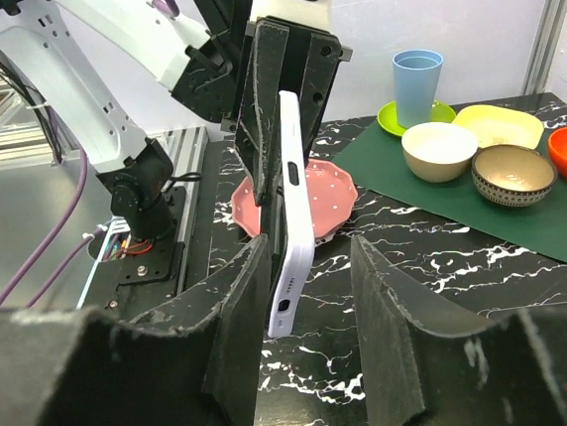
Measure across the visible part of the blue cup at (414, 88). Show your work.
Real size ~ 7.3 cm
Edge pixels: (394, 90), (436, 87)
Size in the image = sqrt((436 - 394)**2 + (90 - 87)**2) = 42 px
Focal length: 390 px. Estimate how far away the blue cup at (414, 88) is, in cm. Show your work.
Depth = focal length * real size / size in the image = 390 * 7.3 / 42 = 67.8 cm
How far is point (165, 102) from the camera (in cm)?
79.9
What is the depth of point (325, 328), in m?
0.455
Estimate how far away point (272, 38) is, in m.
0.259
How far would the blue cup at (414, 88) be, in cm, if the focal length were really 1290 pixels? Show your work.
Depth = focal length * real size / size in the image = 1290 * 7.3 / 42 = 224.2 cm
